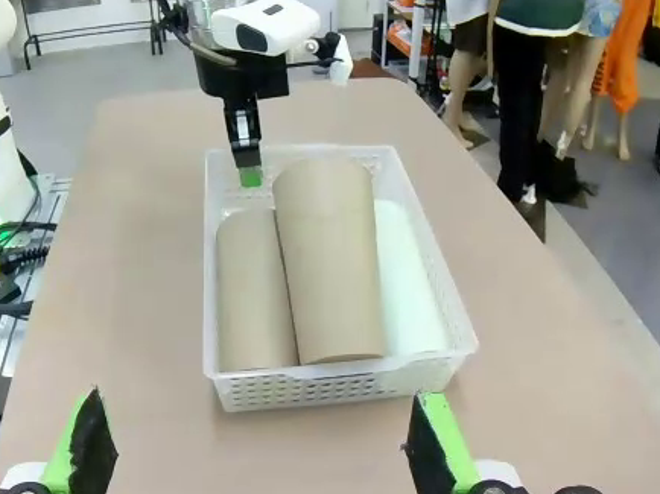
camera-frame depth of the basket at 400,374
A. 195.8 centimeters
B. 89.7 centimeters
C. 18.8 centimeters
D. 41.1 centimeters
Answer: D.
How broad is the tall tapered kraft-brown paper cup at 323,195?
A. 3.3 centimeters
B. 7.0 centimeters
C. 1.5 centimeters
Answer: B.
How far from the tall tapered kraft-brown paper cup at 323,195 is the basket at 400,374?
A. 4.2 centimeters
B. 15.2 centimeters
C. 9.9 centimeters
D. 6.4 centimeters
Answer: B.
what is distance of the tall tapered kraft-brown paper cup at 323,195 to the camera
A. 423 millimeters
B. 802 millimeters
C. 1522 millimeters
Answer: A.
